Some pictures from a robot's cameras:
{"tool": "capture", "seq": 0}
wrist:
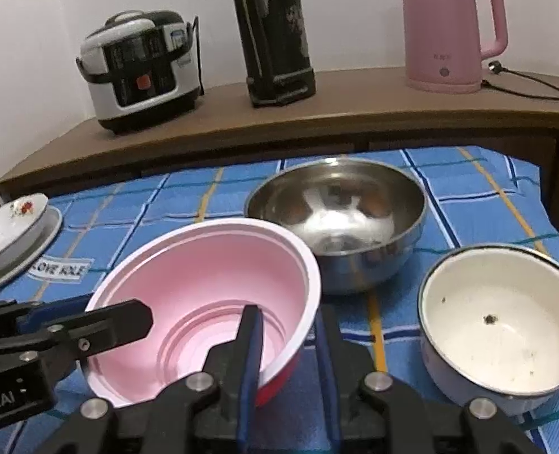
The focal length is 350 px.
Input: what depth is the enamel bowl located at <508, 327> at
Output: 18.3 cm
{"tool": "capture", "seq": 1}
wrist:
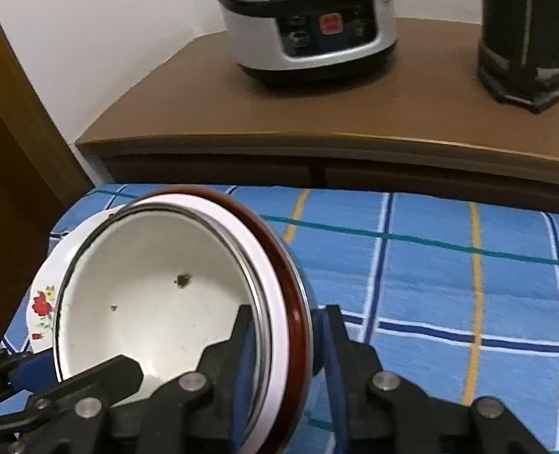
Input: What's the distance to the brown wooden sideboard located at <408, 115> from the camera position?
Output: 31.0 cm
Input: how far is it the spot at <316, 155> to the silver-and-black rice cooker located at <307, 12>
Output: 14.6 cm
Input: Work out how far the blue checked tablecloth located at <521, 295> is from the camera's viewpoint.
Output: 21.0 cm
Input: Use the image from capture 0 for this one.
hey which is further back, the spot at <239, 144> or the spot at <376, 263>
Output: The spot at <239, 144>
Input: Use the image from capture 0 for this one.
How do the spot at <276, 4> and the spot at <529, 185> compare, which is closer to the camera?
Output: The spot at <529, 185>
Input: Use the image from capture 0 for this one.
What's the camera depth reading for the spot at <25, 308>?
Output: 13.9 cm
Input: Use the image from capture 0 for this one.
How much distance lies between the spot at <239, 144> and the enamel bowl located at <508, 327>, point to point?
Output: 41.5 cm
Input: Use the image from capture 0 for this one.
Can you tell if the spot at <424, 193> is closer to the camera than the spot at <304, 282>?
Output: No
